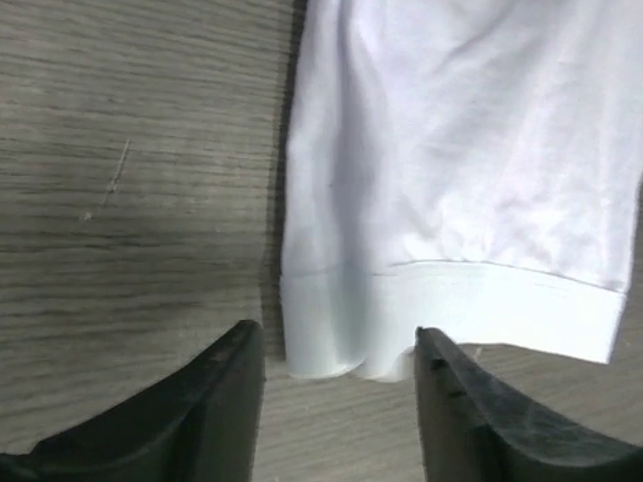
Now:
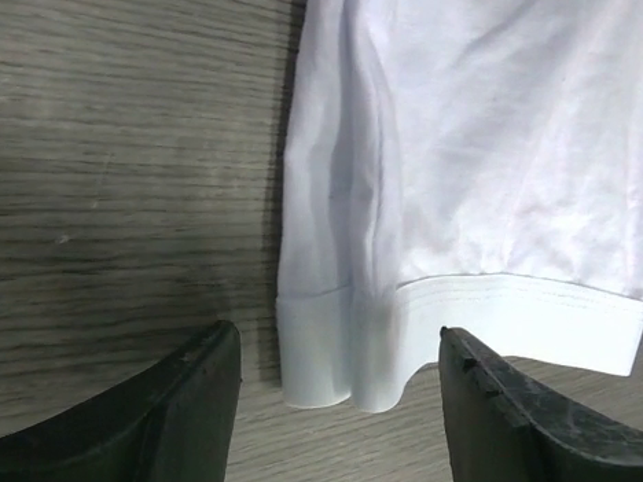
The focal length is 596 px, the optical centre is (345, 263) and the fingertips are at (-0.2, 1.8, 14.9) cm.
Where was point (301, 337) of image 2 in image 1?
[304, 312]
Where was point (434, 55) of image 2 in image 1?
[420, 61]
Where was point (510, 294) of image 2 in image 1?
[491, 282]
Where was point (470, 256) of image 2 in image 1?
[454, 244]
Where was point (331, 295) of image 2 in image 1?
[332, 274]
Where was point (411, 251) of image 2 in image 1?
[401, 237]
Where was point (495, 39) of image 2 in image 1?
[473, 47]
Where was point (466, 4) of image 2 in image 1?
[447, 17]
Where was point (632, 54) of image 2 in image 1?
[599, 64]
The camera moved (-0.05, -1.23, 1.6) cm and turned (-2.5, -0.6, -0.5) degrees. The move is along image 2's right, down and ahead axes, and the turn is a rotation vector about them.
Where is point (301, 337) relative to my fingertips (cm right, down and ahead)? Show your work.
Match in image 1: (304, 312)
Lens distortion: small
With the camera's turn undone = (304, 312) rotated by (2.5, 0.6, 0.5) degrees = (310, 286)
Parallax in y = 286 - 337 = -51 px
Pixels from centre = 286 - 263 = 23 px
Depth = (focal length * move down - pixels from centre * move ahead) / parallax = (596 * (-1.23) - 23 * 1.6) / (-51) = (-733.08 - 36.8) / (-51) = -769.88 / (-51) = 15.1 cm
Right of the camera = (x - centre x) * depth / focal length = (301 - 345) * 15.1 / 596 = -1.1 cm
Down from the camera = (y - centre y) * depth / focal length = (337 - 263) * 15.1 / 596 = 1.9 cm
Offset = (right, down, depth) - fingertips = (-1.1, 1.9, 15.1) - (-0.2, 1.8, 14.9) = (-0.9, 0.1, 0.2) cm
Between the fingers? yes
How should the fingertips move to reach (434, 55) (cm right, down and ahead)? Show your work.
Match in image 1: (420, 61)
Lens distortion: small
With the camera's turn undone = (420, 61) rotated by (2.5, 0.6, 0.5) degrees = (430, 32)
Parallax in y = 32 - 55 = -23 px
Pixels from centre = 32 - 263 = -231 px
Depth = (focal length * move down - pixels from centre * move ahead) / parallax = (596 * (-1.23) - (-231) * 1.6) / (-23) = (-733.08 - (-369.6)) / (-23) = -363.48 / (-23) = 15.8 cm
Right of the camera = (x - centre x) * depth / focal length = (434 - 345) * 15.8 / 596 = 2.4 cm
Down from the camera = (y - centre y) * depth / focal length = (55 - 263) * 15.8 / 596 = -5.5 cm
Offset = (right, down, depth) - fingertips = (2.4, -5.5, 15.8) - (-0.2, 1.8, 14.9) = (2.6, -7.3, 0.9) cm
Between the fingers? no
